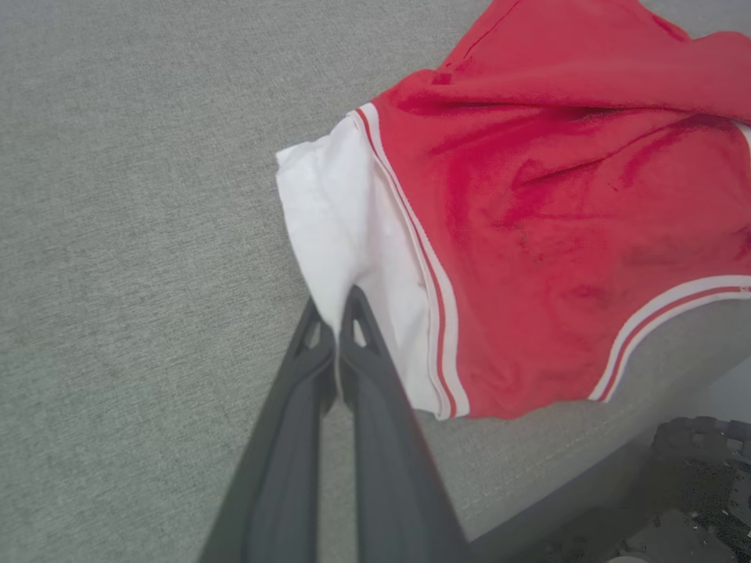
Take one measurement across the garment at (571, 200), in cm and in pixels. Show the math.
Actual size ≈ 22.0 cm
Endpoints: (460, 42), (658, 325)
Apparent size = √((658 - 460)² + (325 - 42)²) = 345 px
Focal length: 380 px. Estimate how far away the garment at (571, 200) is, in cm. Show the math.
Depth = focal length × actual size / apparent size = 380 × 22.0 / 345 = 24.2 cm
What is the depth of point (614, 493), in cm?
43.1
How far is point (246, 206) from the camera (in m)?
0.201
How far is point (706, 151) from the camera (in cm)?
25.5
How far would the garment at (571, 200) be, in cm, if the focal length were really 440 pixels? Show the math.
Depth = focal length × actual size / apparent size = 440 × 22.0 / 345 = 28.1 cm
